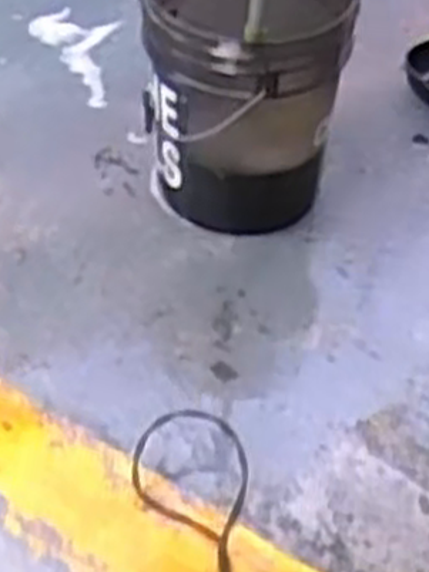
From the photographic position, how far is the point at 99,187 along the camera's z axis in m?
1.826

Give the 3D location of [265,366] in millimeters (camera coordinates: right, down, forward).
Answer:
(73, 113, 1593)

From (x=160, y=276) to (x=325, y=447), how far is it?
373 mm

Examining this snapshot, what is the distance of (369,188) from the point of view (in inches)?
72.87

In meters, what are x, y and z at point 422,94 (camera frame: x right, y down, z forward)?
(0.382, -0.351, 2.015)

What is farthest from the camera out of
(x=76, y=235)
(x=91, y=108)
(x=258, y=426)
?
(x=91, y=108)

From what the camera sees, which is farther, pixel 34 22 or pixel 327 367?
pixel 34 22

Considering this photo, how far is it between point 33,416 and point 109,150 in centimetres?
54.1

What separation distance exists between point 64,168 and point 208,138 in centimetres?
34.3

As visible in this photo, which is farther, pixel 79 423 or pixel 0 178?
pixel 0 178

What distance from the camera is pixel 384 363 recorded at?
1.625 m

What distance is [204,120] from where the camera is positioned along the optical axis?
1.565 metres

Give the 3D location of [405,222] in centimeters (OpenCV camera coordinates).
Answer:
(31.4, -10.4, 182.1)

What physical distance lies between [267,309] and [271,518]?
13.72 inches

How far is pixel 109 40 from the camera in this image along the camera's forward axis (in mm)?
2110

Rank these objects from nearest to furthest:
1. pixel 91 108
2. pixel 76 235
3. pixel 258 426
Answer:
pixel 258 426
pixel 76 235
pixel 91 108

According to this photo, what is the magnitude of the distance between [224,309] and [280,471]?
0.290 meters

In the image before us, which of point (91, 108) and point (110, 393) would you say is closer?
point (110, 393)

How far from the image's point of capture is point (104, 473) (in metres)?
1.477

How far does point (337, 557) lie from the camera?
1409 mm

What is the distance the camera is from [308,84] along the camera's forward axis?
5.026 ft

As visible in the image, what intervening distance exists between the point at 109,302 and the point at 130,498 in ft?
1.057

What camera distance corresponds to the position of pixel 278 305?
1.681 meters
